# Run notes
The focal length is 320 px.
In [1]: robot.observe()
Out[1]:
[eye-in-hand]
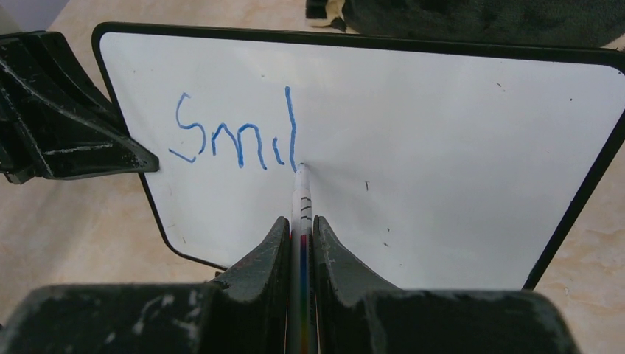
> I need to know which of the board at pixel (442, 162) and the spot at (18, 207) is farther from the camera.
spot at (18, 207)
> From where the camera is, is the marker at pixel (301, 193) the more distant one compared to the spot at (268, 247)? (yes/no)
Yes
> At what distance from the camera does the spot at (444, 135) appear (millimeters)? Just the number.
164
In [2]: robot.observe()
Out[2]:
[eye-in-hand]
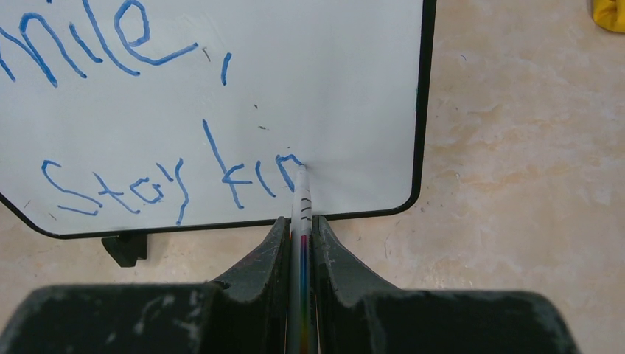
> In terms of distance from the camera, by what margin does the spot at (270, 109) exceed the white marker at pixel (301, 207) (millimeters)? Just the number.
28
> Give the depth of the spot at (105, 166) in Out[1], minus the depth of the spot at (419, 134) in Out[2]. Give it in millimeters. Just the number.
62
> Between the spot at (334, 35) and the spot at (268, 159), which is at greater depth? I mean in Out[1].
spot at (268, 159)
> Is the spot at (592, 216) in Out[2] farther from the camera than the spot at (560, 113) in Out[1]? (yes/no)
Yes
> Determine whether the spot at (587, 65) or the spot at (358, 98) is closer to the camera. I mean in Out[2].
spot at (358, 98)
